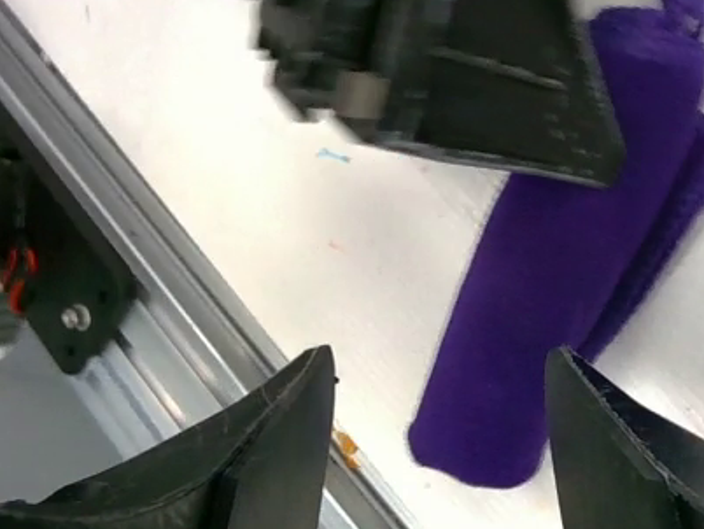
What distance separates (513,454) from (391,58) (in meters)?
0.13

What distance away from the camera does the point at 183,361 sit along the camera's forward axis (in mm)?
341

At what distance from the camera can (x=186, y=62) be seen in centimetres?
32.9

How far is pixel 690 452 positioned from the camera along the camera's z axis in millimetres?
83

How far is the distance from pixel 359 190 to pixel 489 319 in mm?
95

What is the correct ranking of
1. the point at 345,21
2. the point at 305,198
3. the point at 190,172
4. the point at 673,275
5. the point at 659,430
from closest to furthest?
the point at 659,430, the point at 345,21, the point at 673,275, the point at 305,198, the point at 190,172

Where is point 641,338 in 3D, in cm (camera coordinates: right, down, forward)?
(9.8, 2.5, 22.2)

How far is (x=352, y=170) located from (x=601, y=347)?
12.2 cm

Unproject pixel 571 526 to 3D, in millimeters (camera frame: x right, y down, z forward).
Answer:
(38, 46, 115)

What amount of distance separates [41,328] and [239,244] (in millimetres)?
137

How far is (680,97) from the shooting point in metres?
0.18

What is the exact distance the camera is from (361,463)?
29.2 centimetres

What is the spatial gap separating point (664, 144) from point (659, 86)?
0.055 feet

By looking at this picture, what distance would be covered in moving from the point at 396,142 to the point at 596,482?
86 mm

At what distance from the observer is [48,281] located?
377 millimetres

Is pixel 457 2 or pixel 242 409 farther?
pixel 457 2

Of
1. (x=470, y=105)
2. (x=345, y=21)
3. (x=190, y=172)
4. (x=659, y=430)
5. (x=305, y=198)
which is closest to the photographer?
(x=659, y=430)

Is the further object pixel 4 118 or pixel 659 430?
pixel 4 118

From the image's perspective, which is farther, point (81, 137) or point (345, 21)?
point (81, 137)

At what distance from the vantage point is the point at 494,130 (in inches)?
6.64

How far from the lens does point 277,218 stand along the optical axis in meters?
0.31

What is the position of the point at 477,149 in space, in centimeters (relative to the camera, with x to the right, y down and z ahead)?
(3.1, -2.8, 16.8)

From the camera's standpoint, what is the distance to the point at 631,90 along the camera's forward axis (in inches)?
7.26
